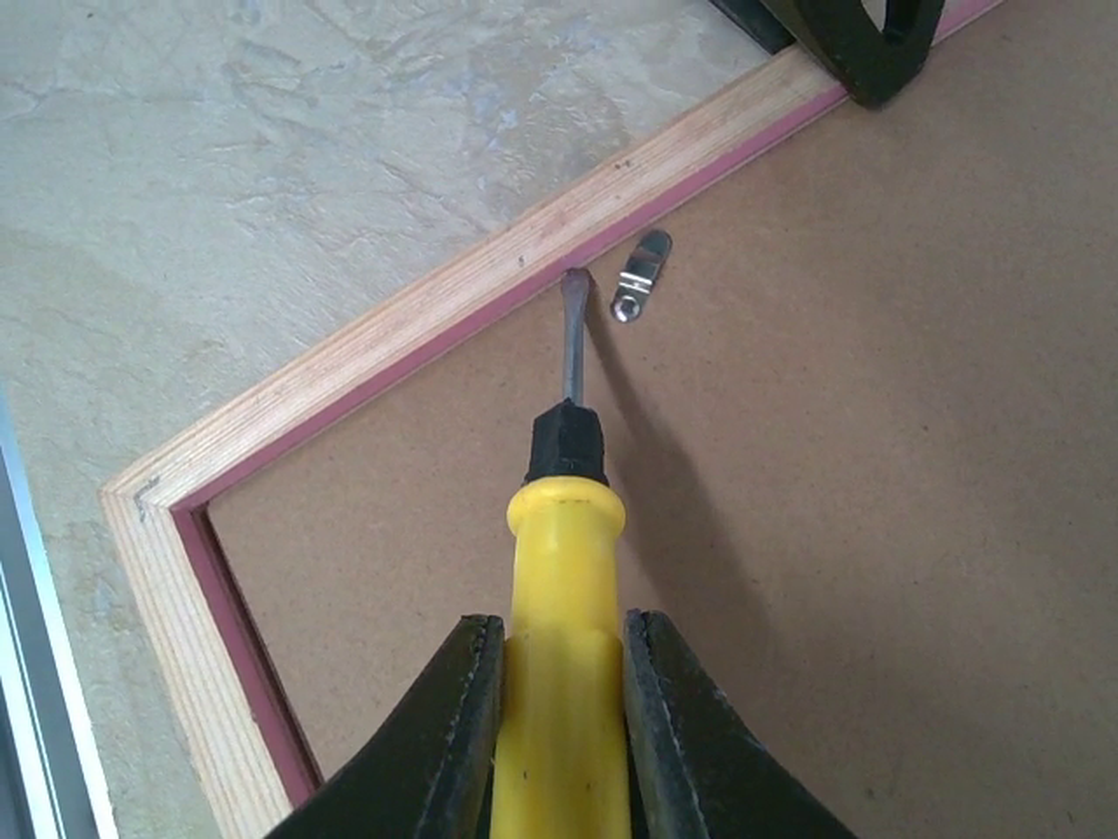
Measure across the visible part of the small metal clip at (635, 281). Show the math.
Actual size ≈ 2.3 cm
Edge pixels: (617, 319), (660, 232)
Size in the image = √((660 − 617)² + (319 − 232)²) = 97 px
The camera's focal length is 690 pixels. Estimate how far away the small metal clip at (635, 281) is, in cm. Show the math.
Depth = focal length × actual size / size in the image = 690 × 2.3 / 97 = 16.4 cm
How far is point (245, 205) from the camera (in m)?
0.193
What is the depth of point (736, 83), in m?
0.160
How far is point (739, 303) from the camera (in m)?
0.155
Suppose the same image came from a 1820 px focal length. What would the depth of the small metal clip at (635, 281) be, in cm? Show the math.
Depth = focal length × actual size / size in the image = 1820 × 2.3 / 97 = 43.2 cm
